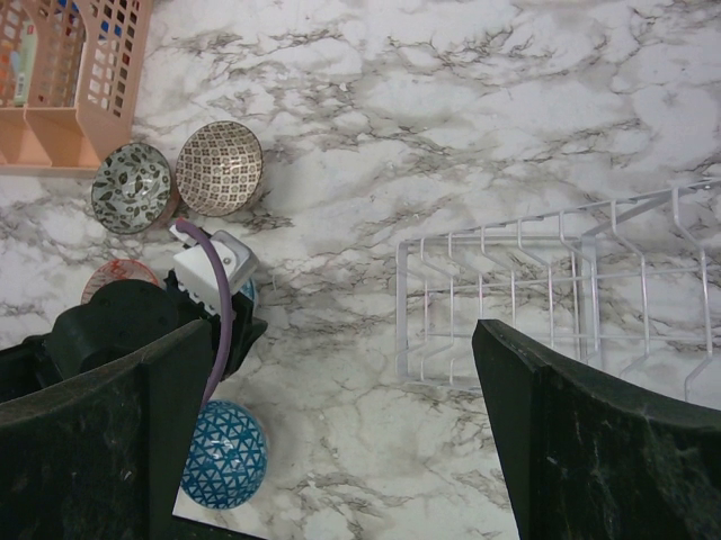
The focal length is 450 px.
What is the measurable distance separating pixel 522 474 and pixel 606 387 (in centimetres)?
3.7

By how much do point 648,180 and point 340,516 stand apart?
0.50m

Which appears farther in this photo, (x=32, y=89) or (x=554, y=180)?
(x=32, y=89)

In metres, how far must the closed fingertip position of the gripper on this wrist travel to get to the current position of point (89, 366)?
0.21

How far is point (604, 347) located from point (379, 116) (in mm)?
365

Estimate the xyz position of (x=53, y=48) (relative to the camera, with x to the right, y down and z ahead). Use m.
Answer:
(-0.415, -0.300, 0.588)

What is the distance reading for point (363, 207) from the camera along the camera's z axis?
0.54 m

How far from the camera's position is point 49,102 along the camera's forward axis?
1.928ft

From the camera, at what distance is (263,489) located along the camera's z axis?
20.67 inches

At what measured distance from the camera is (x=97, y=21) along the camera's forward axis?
0.55 metres

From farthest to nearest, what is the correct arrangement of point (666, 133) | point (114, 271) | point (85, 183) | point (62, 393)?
point (85, 183) → point (114, 271) → point (666, 133) → point (62, 393)

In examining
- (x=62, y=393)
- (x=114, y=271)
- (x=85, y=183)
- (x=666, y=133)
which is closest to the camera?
(x=62, y=393)

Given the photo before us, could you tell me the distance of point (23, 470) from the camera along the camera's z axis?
6.5 centimetres

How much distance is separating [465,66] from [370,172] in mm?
169

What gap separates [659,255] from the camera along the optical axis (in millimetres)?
455

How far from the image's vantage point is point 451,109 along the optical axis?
524mm

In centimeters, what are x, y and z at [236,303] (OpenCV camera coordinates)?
(-11.5, 2.8, 40.4)

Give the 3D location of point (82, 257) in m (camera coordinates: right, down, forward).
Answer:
(-0.396, -0.021, 0.621)

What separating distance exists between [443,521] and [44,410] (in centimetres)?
48.9

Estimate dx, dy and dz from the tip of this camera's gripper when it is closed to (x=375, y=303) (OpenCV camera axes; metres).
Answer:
(0.022, 0.018, 0.369)

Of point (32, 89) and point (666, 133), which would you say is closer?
point (666, 133)

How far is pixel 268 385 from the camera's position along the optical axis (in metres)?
0.54

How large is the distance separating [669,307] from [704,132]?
0.19m

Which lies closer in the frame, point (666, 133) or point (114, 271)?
point (666, 133)

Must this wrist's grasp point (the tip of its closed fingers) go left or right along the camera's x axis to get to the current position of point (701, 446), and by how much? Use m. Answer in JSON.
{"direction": "right", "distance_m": 0.047}

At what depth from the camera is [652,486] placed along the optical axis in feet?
0.20

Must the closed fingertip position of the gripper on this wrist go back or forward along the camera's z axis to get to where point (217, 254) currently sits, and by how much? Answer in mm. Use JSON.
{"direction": "forward", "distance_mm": 200}
